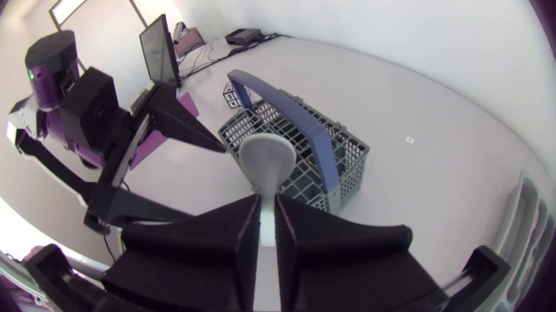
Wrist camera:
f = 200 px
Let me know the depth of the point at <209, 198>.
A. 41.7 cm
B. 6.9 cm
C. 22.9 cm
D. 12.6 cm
A
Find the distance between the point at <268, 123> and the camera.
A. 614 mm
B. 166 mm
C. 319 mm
C
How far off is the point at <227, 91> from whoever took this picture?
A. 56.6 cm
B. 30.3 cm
A
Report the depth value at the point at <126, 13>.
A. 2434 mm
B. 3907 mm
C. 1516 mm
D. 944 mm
C
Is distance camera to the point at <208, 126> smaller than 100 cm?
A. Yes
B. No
A
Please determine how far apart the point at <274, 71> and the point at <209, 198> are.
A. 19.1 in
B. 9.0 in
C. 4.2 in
A
